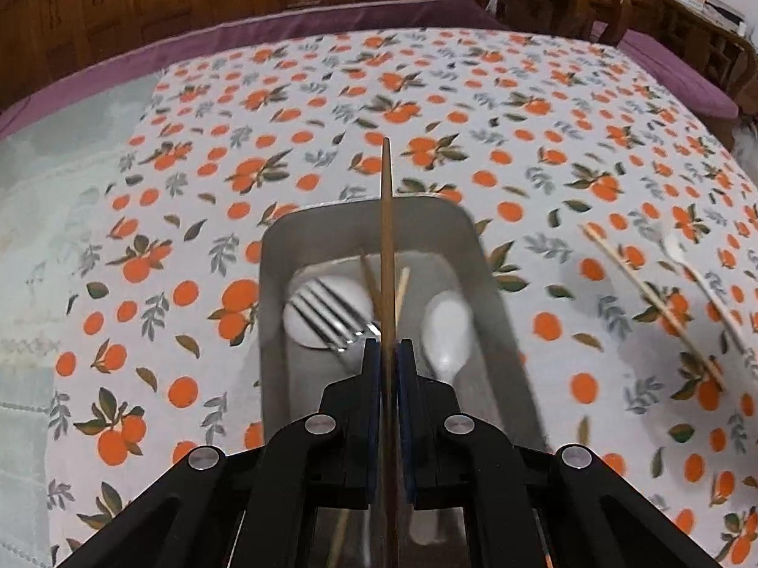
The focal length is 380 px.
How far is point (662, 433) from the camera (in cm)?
18.1
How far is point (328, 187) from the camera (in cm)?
30.5
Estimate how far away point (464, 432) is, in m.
0.075
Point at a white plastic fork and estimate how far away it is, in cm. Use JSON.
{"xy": [696, 270], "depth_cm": 25.9}
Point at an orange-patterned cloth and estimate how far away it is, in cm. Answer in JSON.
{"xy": [512, 135], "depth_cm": 35.6}
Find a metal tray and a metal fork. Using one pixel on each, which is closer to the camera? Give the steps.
Metal tray: pixel (329, 233), depth: about 23.5 cm
Metal fork: pixel (329, 319), depth: about 20.7 cm
Comparison: 20.7 < 23.5
Closer to the camera: metal fork
